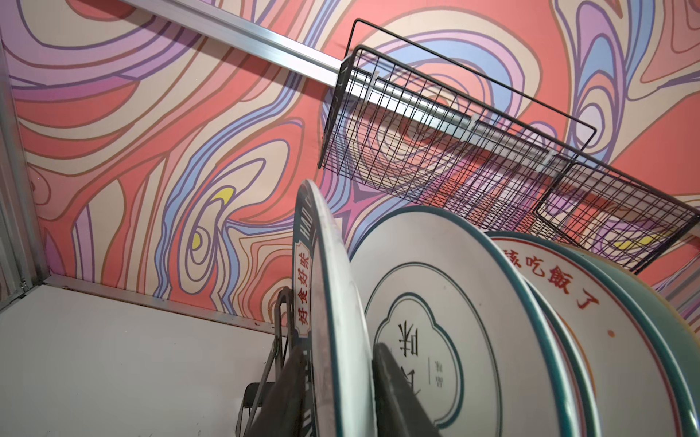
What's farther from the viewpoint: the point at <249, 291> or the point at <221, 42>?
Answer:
The point at <249, 291>
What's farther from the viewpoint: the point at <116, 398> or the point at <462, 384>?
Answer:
The point at <116, 398>
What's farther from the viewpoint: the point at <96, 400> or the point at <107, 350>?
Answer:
The point at <107, 350>
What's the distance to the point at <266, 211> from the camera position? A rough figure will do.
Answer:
435 millimetres
